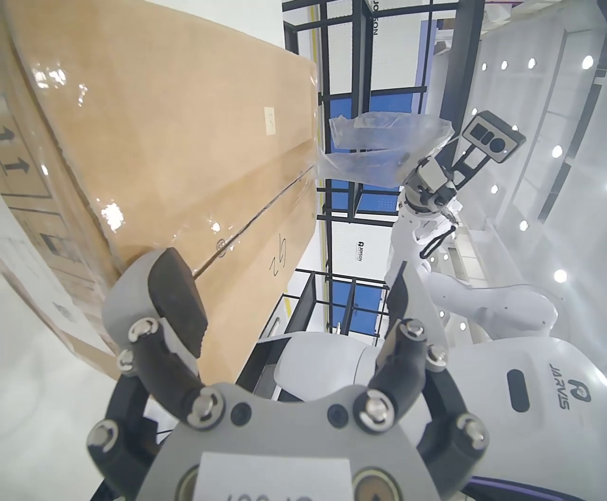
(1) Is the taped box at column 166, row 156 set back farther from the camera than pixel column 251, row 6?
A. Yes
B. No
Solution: B
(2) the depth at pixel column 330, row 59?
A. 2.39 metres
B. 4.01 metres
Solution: A
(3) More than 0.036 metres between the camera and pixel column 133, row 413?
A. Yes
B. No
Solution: A
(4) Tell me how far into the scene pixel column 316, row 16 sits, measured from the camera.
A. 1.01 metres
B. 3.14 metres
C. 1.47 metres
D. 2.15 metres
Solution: D
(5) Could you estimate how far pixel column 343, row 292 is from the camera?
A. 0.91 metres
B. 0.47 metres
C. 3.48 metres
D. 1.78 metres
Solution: C
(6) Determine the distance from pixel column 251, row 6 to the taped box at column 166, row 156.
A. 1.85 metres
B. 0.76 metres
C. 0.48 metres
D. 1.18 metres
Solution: C
